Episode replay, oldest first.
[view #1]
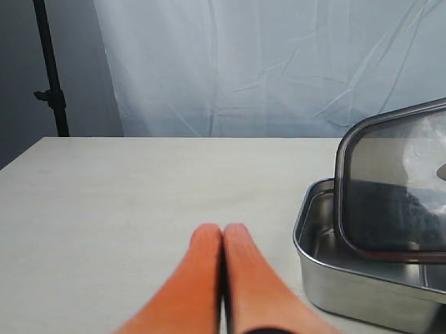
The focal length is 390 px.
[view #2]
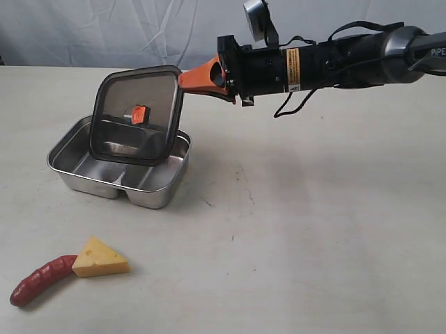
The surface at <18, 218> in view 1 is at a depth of 52 centimetres.
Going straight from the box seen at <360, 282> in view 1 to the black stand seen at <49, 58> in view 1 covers 66 centimetres.
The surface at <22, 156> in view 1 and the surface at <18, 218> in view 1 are 21 centimetres apart.
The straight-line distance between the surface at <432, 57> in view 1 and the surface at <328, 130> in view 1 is 22 centimetres.
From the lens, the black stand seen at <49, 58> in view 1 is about 72 centimetres away.
